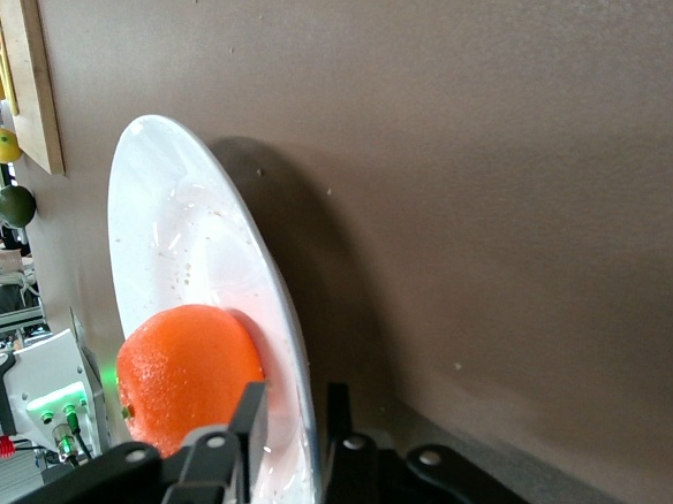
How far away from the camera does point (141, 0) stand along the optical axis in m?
0.260

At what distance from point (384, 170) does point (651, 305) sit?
0.253 feet

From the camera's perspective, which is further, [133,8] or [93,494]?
[133,8]

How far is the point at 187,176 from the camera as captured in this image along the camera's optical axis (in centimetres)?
21.6

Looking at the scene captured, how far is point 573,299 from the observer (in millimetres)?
101

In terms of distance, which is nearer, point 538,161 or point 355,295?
point 538,161

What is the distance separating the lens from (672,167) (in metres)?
0.083

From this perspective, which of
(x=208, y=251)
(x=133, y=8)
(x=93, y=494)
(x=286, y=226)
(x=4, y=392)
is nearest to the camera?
(x=93, y=494)

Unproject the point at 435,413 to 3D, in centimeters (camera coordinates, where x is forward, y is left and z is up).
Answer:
(14.1, -3.1, -5.1)

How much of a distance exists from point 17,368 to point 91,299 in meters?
0.201

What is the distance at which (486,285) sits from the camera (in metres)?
0.118

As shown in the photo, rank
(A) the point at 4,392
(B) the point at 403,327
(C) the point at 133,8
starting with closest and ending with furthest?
(B) the point at 403,327
(C) the point at 133,8
(A) the point at 4,392

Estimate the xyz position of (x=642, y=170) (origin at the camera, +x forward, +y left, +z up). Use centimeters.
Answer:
(8.6, -5.9, 1.6)

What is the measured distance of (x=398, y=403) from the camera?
0.153 meters

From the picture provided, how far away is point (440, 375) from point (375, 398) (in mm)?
35

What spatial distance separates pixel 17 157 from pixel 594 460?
101.3cm

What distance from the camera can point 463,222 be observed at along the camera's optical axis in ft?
0.392

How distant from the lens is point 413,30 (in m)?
0.120

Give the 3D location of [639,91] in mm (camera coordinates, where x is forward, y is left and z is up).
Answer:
(84, -57, 30)

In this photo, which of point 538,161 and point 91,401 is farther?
point 91,401

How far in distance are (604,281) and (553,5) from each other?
59 millimetres

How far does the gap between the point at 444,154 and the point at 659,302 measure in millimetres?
59

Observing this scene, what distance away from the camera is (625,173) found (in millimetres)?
89
